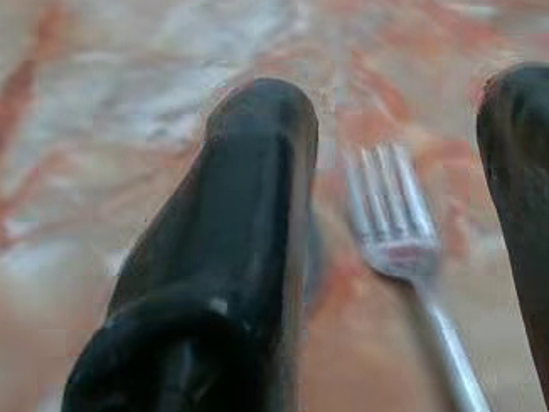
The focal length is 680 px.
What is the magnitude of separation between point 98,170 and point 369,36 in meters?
0.143

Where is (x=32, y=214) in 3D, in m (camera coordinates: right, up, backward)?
(-0.086, -0.003, -0.242)

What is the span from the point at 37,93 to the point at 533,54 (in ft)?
0.732

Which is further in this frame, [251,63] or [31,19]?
[31,19]

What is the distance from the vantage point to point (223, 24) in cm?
34.4

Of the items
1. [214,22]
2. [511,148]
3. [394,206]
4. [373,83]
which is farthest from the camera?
[214,22]

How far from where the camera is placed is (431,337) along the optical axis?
0.181 metres

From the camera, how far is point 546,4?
1.057 feet

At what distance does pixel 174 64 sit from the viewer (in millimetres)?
317

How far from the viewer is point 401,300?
19.1cm

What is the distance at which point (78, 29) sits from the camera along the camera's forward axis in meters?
0.359

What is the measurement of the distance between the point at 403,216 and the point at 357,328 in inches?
1.85

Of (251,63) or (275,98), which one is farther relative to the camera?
(251,63)

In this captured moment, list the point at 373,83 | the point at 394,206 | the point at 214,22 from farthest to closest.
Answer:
the point at 214,22
the point at 373,83
the point at 394,206

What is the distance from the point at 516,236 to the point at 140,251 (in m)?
0.050

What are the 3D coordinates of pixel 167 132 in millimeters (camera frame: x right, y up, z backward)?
(-44, 30, -273)

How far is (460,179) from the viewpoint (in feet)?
0.747

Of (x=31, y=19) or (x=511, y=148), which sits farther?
(x=31, y=19)

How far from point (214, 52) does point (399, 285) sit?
0.561 feet

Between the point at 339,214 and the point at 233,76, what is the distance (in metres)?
0.109

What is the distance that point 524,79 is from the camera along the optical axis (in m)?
0.088

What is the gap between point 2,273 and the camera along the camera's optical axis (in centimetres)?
22.0

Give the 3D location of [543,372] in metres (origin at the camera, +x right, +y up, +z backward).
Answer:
(0.034, -0.021, -0.084)
